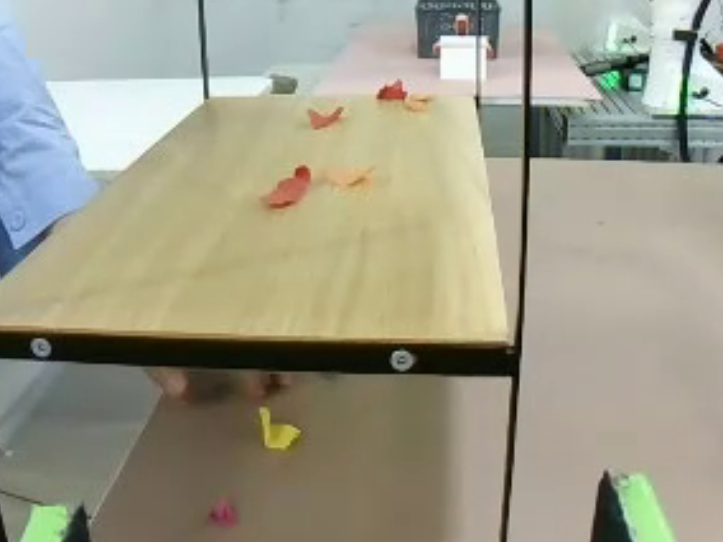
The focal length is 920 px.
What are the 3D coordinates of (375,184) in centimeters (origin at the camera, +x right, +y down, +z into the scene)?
(0.7, -4.4, 46.5)

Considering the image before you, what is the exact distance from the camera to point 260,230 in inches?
15.92

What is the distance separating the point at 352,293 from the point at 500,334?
0.202ft

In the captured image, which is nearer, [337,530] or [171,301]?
[171,301]

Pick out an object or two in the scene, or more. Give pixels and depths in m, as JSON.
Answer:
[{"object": "shelf", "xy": [243, 235], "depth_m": 0.400}]

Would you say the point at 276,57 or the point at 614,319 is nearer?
the point at 614,319

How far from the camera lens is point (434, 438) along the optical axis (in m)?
0.541

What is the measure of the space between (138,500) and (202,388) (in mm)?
124

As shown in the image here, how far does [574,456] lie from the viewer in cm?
52.0

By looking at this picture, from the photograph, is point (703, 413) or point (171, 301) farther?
point (703, 413)

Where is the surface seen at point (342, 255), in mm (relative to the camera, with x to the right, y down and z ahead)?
(-8, -6, 373)

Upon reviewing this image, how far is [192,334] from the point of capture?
31.1 cm

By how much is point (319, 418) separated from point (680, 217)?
1.648ft

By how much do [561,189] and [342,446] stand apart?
1.742ft

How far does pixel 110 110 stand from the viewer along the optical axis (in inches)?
54.31

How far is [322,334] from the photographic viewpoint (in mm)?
309

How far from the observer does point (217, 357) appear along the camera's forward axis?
1.024 feet

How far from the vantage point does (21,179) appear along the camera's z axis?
65.6cm
